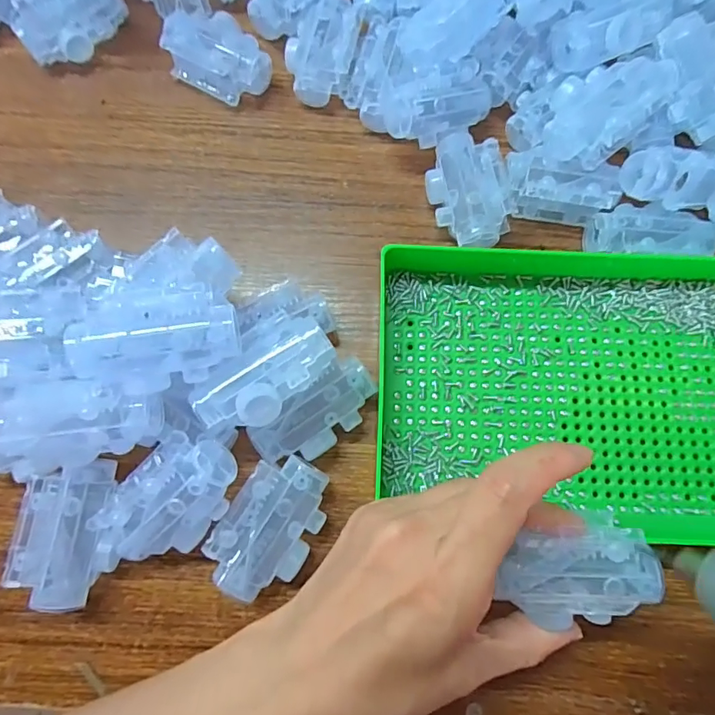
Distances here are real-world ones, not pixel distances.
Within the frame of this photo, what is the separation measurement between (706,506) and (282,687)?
22.8 cm

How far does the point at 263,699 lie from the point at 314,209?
0.252 meters

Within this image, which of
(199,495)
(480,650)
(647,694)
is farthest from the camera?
(647,694)

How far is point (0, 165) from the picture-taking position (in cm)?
29.9

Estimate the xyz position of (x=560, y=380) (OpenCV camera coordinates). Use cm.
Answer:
(11.4, 1.3, 26.3)

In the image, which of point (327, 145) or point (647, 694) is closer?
point (647, 694)

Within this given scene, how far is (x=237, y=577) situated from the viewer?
8.92 inches

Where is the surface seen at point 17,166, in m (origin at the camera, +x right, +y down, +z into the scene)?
(-0.215, -0.121, 0.298)

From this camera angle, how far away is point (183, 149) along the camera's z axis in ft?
1.006

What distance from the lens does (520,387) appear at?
0.860 ft

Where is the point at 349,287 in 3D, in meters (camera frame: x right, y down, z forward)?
(-0.005, -0.043, 0.289)

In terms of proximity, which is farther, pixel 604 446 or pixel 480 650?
pixel 604 446

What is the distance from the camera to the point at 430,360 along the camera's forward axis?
10.50 inches

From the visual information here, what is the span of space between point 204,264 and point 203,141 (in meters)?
0.128

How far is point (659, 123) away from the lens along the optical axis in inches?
11.15

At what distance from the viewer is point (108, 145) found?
30.6 cm

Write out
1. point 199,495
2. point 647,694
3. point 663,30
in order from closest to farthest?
point 199,495 → point 647,694 → point 663,30

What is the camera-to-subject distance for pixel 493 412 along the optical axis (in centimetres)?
25.9

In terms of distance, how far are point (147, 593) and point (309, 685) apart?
11.9cm

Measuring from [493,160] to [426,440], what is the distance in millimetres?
170

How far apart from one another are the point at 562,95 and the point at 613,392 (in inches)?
6.73

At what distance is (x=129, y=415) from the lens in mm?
219
